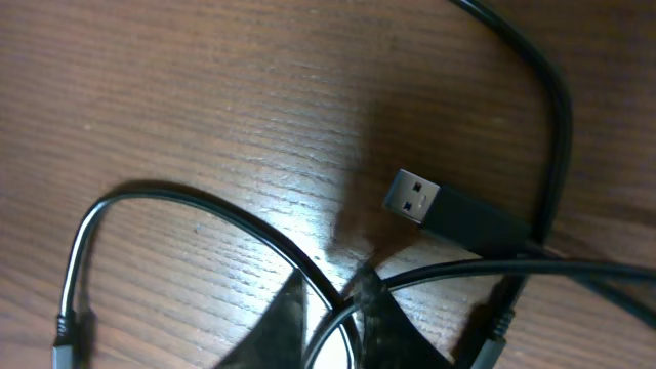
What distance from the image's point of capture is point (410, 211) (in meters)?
0.095

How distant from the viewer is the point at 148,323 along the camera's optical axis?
13.7cm

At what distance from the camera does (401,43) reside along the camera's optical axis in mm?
98

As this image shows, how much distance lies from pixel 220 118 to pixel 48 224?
0.093 metres

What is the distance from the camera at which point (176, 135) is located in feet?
0.389

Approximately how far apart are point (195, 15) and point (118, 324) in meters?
0.128

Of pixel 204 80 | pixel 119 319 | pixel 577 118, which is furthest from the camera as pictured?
pixel 119 319

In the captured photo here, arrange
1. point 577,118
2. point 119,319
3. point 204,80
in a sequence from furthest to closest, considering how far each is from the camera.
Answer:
point 119,319
point 204,80
point 577,118

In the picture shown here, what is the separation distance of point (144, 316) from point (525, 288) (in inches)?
5.64

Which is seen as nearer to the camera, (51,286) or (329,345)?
(329,345)

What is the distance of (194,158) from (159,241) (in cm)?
3.7

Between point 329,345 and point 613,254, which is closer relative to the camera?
point 613,254

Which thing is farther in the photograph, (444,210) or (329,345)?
(329,345)

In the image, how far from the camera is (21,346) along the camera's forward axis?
154 mm

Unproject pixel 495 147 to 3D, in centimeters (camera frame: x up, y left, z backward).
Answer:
(1.1, -5.0, -9.8)

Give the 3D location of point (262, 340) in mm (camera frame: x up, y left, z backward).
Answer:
(-28, 11, -60)

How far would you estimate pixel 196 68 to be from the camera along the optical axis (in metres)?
0.112

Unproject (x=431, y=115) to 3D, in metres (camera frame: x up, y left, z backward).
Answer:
(0.020, -0.032, -0.100)

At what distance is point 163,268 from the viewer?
0.130 m

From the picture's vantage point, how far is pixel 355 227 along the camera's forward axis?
0.111 m

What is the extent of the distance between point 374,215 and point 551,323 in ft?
0.213

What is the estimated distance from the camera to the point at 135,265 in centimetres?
13.3

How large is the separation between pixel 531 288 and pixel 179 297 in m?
0.126
